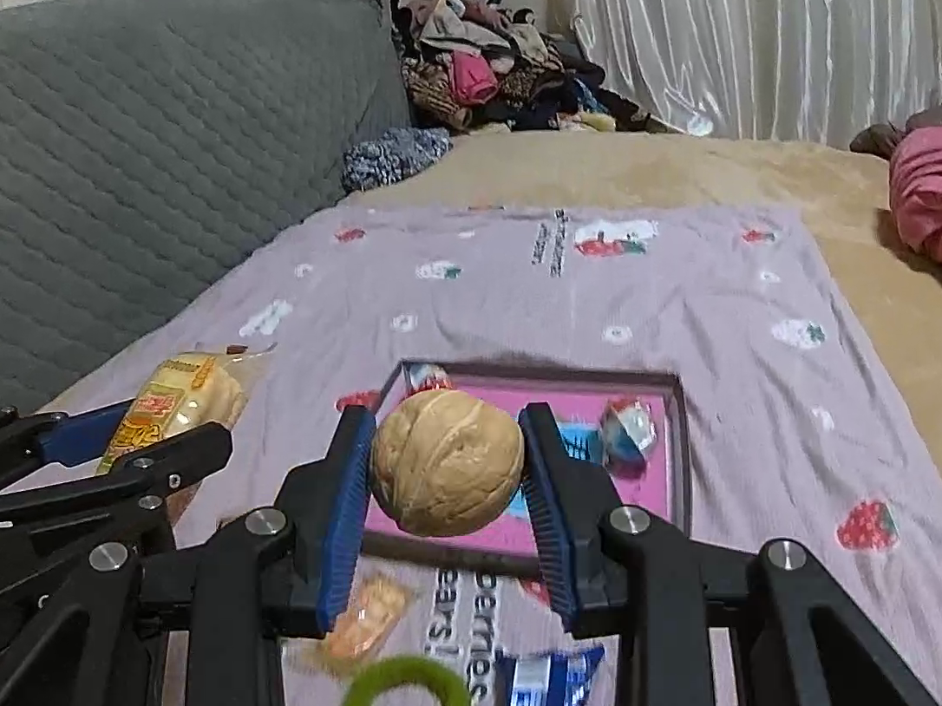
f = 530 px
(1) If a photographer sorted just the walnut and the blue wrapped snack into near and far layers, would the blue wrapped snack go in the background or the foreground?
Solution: the background
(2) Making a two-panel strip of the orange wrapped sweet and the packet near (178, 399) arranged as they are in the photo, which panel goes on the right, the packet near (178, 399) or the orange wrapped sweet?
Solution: the orange wrapped sweet
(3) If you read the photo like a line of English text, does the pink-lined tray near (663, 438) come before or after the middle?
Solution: after
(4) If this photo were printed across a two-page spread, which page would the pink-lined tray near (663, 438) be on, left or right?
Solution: right
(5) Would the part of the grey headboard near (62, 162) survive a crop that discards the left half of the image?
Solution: no
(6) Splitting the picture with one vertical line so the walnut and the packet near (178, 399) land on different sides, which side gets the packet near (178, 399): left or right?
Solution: left
